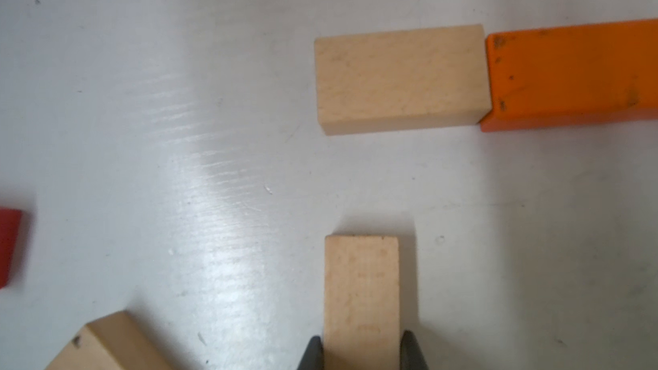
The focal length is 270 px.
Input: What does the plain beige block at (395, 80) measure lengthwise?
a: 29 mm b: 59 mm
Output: b
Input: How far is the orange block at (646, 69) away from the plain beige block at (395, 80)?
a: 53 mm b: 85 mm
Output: b
